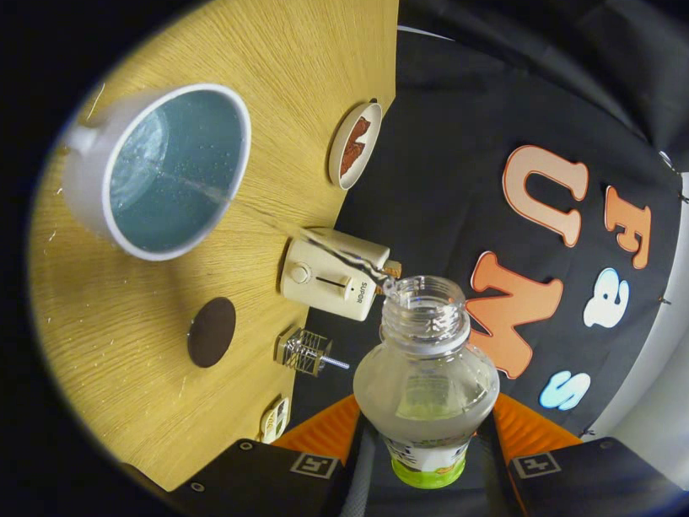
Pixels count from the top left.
range to the spot at (423,354) (cm): 8.3
more remote of the dark round coaster at (212,331) and the bottle at (425,382): dark round coaster
viewer distance to the white toaster at (333,273) (cm): 39.4
lens-to-spot at (519,229) distance (cm): 61.6
foreground pick, the spot at (192,239) vs the spot at (239,256): spot at (192,239)
closer one (the spot at (412,317), the spot at (334,213)): spot at (412,317)
Euclidean the spot at (412,317)–the bottle at (425,382) (cm): 3.0
the spot at (212,359) distance from viewpoint (cm): 29.3
